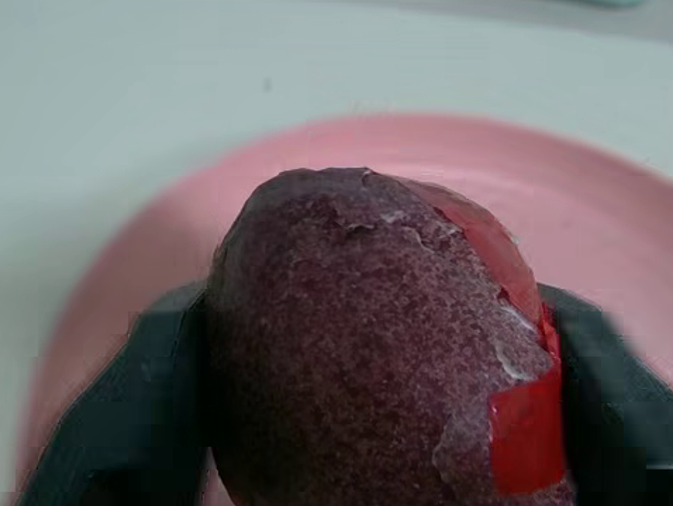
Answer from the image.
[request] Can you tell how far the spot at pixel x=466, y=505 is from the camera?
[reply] 6 cm
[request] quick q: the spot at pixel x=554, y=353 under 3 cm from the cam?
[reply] no
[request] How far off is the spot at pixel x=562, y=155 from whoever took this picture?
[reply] 19 cm
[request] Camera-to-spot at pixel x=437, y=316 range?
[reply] 6 cm
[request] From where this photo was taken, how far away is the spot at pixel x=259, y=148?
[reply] 17 cm
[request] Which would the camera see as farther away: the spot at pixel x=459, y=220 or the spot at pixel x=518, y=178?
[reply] the spot at pixel x=518, y=178
